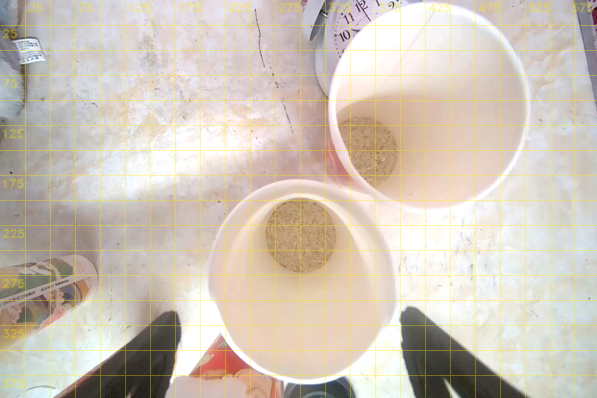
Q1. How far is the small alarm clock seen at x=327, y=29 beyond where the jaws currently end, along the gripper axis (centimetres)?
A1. 20.9cm

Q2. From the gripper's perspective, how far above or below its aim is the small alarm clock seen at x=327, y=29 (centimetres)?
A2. up by 12.7cm

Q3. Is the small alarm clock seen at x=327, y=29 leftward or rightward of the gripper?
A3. right

